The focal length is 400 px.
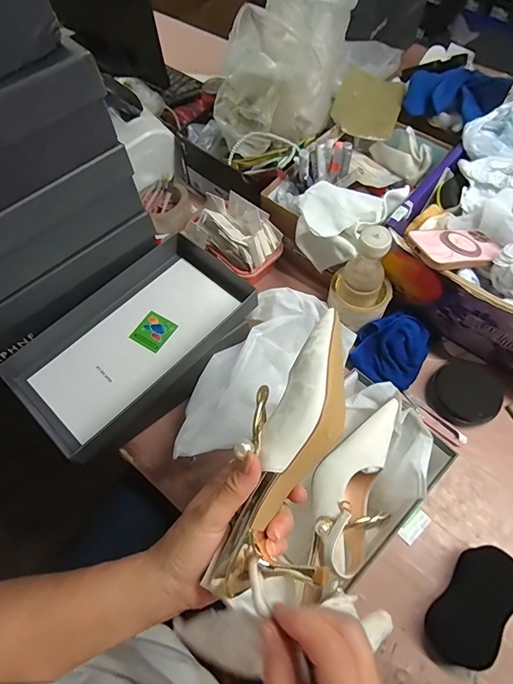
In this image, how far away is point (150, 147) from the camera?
0.723 metres

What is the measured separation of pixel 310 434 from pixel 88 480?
1261 millimetres

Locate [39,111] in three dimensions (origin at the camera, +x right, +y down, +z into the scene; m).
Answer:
(-0.201, -0.214, 0.369)

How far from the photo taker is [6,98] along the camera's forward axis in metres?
0.346

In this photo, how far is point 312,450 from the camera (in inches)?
12.31

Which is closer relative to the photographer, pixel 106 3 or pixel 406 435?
pixel 406 435

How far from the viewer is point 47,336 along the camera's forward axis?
0.515 meters

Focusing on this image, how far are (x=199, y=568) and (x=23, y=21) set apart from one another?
45.0cm

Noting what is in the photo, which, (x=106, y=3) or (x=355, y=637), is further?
(x=106, y=3)

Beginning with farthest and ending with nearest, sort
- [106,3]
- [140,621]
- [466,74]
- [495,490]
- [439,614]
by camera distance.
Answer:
[106,3]
[466,74]
[495,490]
[439,614]
[140,621]

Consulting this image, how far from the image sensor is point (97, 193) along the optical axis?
46.5 cm

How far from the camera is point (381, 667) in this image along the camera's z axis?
1.437 feet

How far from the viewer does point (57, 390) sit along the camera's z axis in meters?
0.514

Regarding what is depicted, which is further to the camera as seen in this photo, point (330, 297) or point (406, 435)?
point (330, 297)

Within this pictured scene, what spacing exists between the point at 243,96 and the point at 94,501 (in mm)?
1261

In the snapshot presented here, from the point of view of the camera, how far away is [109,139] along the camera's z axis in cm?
43.5

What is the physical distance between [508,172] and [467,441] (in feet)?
1.263

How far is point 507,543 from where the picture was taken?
0.493m

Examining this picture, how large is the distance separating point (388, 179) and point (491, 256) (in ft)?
0.848

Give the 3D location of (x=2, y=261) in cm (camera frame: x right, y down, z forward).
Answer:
(-27.8, -8.8, 43.6)

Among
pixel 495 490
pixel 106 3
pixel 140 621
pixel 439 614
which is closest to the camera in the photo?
pixel 140 621

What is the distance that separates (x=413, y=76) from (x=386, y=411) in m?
0.627

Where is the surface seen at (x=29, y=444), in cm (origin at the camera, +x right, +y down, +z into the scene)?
(-74.8, 33.8, 131.4)
